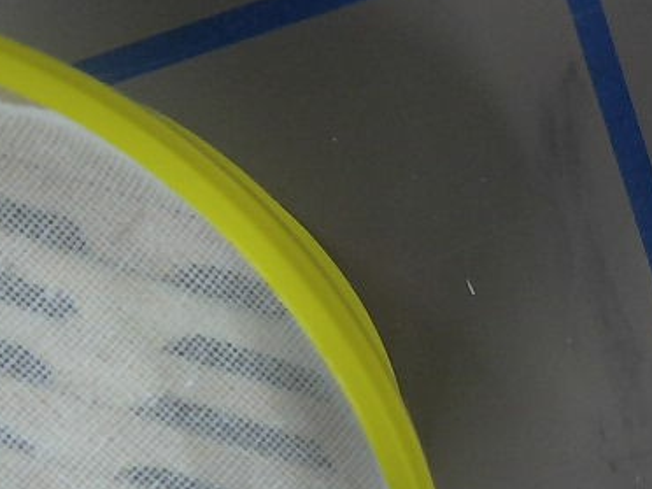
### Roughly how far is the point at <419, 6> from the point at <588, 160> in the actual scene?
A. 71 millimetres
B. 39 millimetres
A. 71 millimetres

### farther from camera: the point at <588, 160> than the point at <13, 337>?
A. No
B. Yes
B. Yes

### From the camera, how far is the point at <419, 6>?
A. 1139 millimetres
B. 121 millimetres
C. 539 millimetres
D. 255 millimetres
D. 255 millimetres

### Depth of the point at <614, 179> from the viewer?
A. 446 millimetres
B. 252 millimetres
B. 252 millimetres

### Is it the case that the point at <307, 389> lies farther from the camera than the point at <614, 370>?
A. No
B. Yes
A. No

